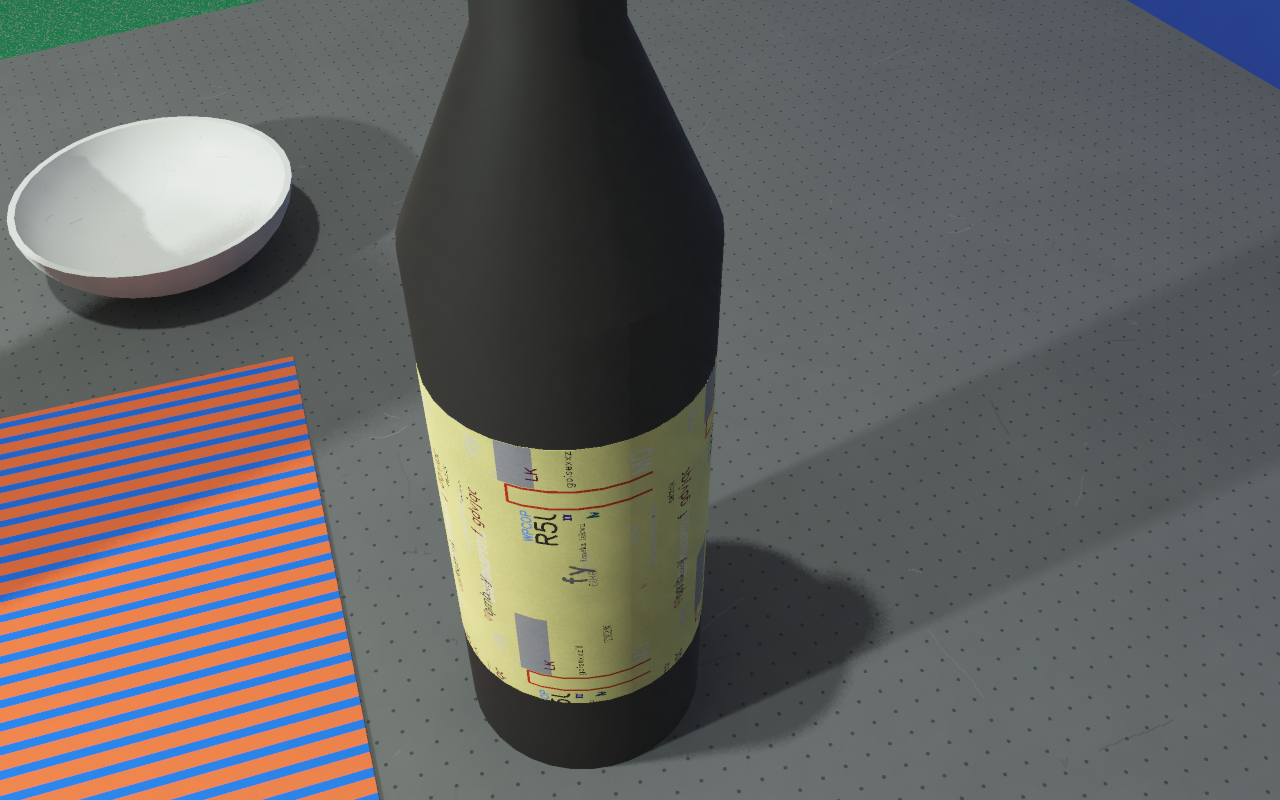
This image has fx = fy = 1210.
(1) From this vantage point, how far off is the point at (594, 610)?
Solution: 32.6 cm.
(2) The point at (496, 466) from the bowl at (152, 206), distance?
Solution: 38.1 cm.
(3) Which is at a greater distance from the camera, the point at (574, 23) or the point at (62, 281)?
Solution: The point at (62, 281).
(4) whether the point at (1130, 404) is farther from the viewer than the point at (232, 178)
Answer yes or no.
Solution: No.
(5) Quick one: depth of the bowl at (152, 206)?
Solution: 59.2 cm.
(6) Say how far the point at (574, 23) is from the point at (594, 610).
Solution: 16.0 cm.
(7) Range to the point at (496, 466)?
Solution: 28.9 cm.
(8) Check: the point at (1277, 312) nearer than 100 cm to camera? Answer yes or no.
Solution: Yes.
